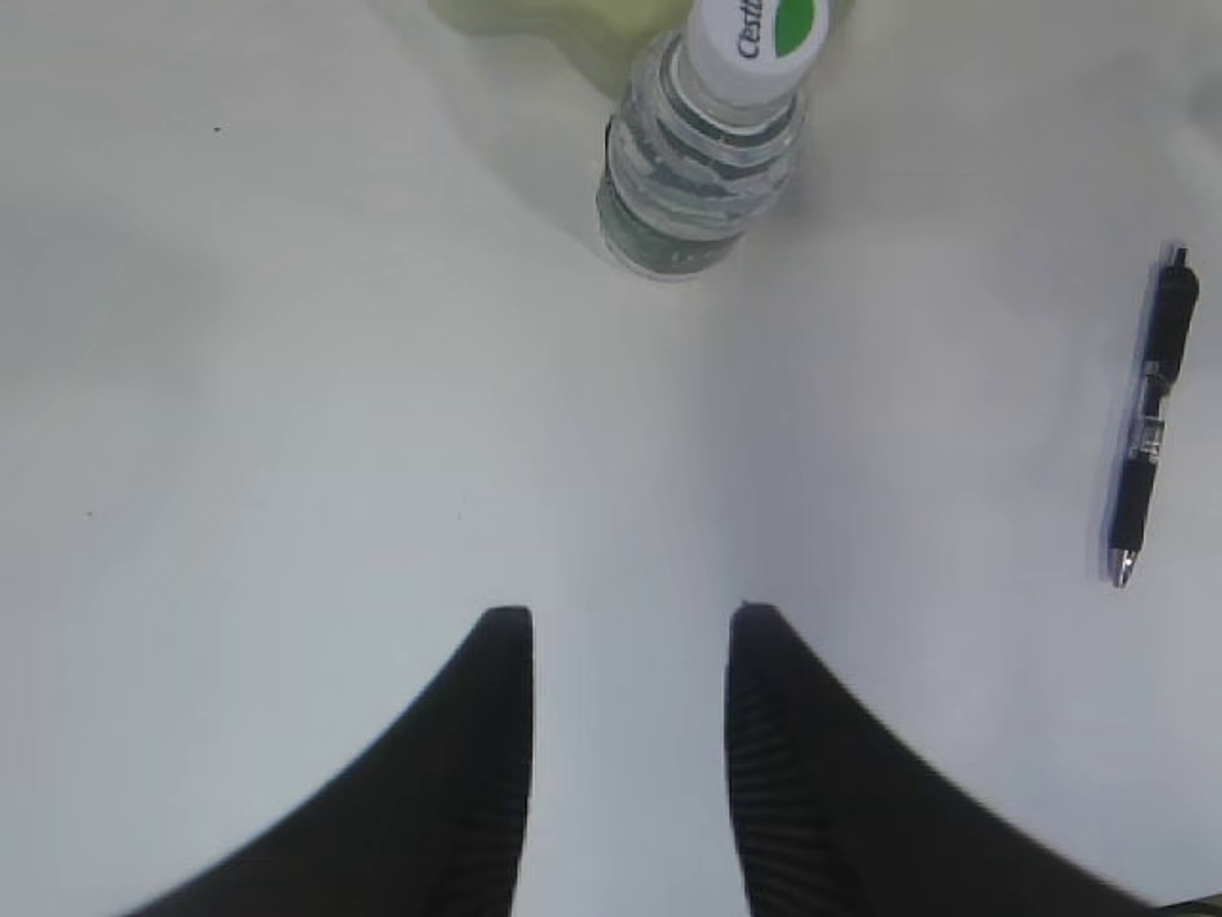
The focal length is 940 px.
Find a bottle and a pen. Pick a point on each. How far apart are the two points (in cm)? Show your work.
Bottle: at (707, 125), depth ~ 25.5 cm
Pen: at (1177, 291), depth ~ 40.5 cm
Offset across the image ~ 21.7 cm
Depth offset = 40.5 - 25.5 = 15.0 cm
Total distance = sqrt(offset across the image**2 + depth offset**2) = sqrt(21.7**2 + 15.0**2) = 26.4 cm
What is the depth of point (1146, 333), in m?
0.410
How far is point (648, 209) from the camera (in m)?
0.305
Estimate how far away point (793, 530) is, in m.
0.396
